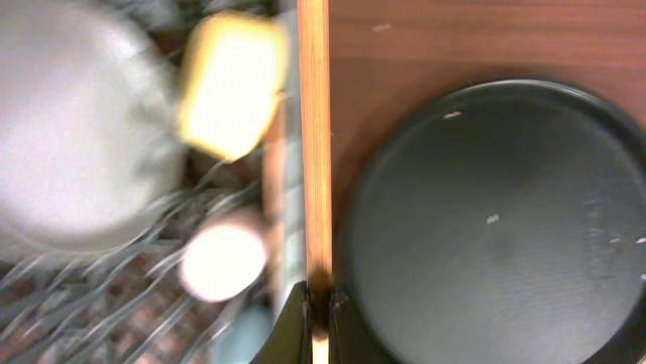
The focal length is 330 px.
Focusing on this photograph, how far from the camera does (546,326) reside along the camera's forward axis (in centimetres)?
36.3

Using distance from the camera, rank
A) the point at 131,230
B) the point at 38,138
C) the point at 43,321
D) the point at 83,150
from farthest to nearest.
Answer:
the point at 43,321 > the point at 131,230 > the point at 83,150 > the point at 38,138

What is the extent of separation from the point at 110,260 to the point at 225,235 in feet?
0.589

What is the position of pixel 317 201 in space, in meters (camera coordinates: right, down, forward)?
(-0.002, 0.005, 0.091)

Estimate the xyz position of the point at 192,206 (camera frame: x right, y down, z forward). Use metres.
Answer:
(-0.137, 0.025, 0.342)

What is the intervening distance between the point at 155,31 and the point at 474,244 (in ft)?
1.296

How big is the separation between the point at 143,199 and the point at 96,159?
5.5cm

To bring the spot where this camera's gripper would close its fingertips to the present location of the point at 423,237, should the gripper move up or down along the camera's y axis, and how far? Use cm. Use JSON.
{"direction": "down", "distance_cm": 2.5}

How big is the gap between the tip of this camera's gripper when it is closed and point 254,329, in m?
0.247

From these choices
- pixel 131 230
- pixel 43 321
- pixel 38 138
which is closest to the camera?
pixel 38 138

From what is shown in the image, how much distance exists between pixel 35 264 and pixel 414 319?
41.2 cm

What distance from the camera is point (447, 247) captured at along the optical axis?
35.7 cm

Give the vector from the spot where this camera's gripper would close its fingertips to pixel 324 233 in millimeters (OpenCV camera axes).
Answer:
(1, -20, -2)

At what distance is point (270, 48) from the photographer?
0.750ft

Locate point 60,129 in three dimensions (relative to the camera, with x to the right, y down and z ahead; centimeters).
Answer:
(-19.7, -3.9, 24.3)

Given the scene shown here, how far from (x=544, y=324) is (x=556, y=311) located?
0.062ft

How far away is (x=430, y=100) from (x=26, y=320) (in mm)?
490

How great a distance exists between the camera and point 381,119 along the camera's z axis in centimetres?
35.3

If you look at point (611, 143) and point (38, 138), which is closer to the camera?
point (38, 138)

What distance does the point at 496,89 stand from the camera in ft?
1.107

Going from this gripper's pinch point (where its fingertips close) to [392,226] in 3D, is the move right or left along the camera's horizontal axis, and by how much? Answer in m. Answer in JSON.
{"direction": "right", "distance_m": 0.075}

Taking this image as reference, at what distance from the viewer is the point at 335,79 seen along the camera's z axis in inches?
13.81

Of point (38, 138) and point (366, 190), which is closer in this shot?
point (38, 138)

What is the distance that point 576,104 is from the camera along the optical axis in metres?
0.339

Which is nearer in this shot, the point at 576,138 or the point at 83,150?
the point at 83,150

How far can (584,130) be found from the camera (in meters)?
0.349

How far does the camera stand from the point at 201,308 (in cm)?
35.1
